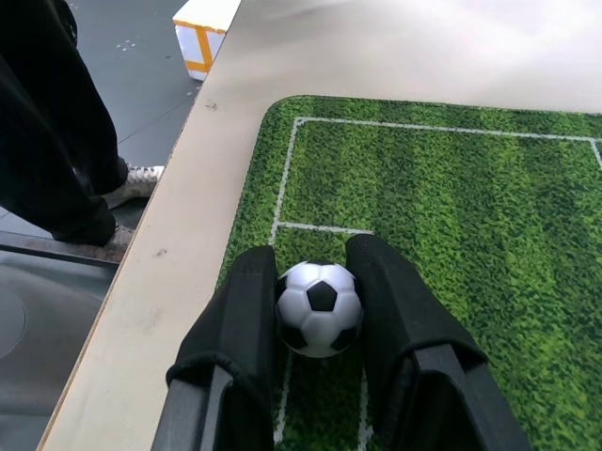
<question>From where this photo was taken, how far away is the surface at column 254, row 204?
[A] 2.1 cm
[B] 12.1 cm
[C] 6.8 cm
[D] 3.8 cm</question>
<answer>B</answer>
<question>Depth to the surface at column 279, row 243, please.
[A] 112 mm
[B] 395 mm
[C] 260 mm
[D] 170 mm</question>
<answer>A</answer>
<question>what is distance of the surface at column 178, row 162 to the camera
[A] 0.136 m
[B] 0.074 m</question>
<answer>A</answer>
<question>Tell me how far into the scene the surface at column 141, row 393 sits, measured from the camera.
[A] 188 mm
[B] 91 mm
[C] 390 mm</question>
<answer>B</answer>
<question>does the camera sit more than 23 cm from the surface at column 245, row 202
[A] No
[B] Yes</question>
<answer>A</answer>
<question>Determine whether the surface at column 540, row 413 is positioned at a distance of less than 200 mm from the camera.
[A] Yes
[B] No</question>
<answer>A</answer>
